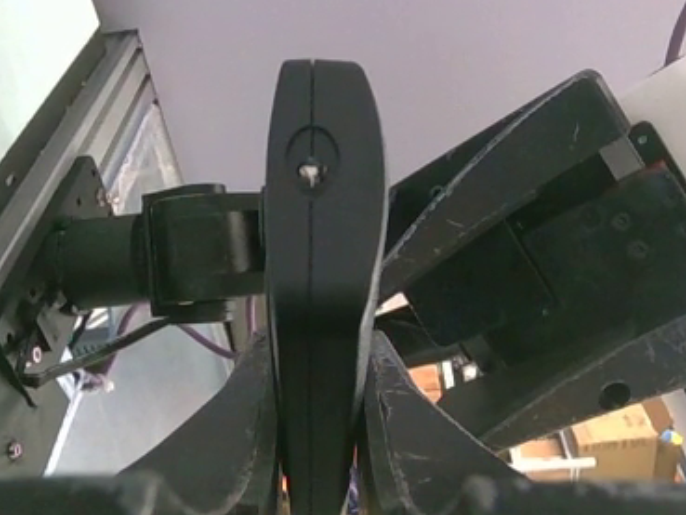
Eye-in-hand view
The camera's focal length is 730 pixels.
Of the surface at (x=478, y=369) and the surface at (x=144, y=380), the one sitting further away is the surface at (x=144, y=380).
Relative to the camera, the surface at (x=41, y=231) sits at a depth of 0.474m.
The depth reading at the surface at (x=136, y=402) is 0.625m.
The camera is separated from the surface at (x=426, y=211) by 0.212m.
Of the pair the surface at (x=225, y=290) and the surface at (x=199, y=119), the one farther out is the surface at (x=199, y=119).
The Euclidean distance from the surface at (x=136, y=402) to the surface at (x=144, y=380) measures 0.029m.
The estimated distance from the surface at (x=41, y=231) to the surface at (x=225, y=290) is 0.132m.
